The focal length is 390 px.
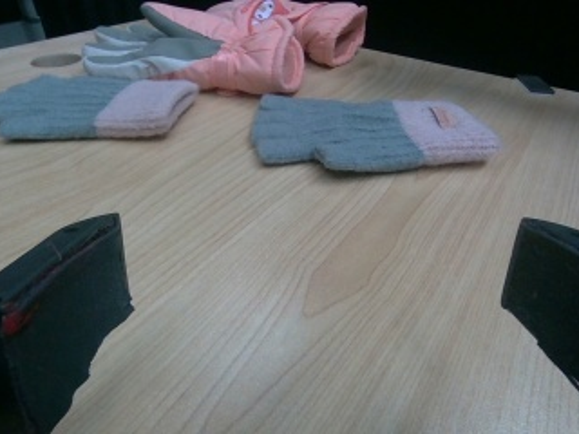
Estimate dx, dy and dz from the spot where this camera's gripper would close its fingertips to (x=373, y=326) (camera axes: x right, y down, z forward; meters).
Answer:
(0.027, 0.036, 0.042)

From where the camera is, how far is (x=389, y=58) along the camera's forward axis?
44.1 centimetres

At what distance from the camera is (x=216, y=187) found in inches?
9.01

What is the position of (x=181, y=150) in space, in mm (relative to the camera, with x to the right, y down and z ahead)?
(-72, -44, 262)

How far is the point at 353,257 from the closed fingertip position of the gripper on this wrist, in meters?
0.077

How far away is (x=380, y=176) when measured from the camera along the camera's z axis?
24.5 centimetres

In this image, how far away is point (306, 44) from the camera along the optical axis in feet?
1.291

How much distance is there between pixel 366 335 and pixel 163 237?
0.106 m

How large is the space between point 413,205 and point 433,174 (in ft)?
0.134

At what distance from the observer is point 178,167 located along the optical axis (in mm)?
245

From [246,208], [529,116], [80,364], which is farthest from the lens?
[529,116]

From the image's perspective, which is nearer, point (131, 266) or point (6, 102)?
point (131, 266)

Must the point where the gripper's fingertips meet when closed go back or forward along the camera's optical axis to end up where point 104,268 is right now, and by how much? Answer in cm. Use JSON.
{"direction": "back", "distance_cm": 3.4}

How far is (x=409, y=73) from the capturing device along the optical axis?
406 millimetres

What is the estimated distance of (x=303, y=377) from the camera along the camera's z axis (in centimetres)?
13.7

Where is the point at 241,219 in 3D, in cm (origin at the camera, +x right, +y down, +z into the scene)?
(-2.5, 0.1, 20.6)

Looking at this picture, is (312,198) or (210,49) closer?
(312,198)

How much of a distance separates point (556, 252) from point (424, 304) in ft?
0.306

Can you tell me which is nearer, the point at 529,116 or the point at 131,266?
the point at 131,266

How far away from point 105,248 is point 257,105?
0.265 meters

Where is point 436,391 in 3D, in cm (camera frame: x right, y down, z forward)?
(5.0, 6.0, 13.5)

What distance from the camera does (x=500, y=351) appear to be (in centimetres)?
14.9

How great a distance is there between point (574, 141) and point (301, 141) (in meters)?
0.207

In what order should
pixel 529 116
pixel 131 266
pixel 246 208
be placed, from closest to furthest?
pixel 131 266 → pixel 246 208 → pixel 529 116

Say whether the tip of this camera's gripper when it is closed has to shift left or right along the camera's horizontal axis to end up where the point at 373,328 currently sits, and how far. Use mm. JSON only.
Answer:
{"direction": "right", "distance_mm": 27}

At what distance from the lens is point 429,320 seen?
0.159m

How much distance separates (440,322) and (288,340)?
6.2 centimetres
